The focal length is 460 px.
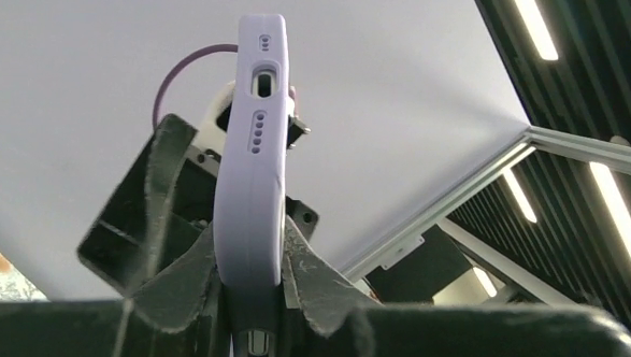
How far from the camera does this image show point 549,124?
122.08 inches

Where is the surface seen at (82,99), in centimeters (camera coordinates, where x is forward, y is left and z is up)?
(73.0, 39.0, 13.2)

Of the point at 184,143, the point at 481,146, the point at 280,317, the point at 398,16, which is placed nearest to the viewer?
the point at 280,317

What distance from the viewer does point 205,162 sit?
0.981 ft

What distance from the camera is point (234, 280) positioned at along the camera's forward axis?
87mm

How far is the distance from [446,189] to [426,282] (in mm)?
251

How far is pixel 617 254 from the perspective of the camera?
137.71 inches

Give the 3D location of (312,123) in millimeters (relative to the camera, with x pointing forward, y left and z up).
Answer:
(846, 8, 101)

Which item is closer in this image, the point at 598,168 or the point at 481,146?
the point at 481,146

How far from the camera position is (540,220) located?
4133mm

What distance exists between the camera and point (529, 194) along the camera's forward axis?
13.196ft

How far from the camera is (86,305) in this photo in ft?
0.110

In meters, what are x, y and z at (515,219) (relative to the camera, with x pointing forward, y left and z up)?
(4.502, -1.828, -0.378)

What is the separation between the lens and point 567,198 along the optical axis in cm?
357.9

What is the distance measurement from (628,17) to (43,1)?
228.6 centimetres

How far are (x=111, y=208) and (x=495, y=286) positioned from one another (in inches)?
201.70

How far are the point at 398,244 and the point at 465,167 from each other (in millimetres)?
206

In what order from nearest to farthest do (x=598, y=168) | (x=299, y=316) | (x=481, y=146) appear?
(x=299, y=316) < (x=481, y=146) < (x=598, y=168)

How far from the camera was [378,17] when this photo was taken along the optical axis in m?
0.818

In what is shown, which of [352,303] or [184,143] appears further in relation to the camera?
[184,143]

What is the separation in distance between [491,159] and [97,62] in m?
0.771

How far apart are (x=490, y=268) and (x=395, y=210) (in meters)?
4.429

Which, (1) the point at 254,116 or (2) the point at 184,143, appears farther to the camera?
(2) the point at 184,143
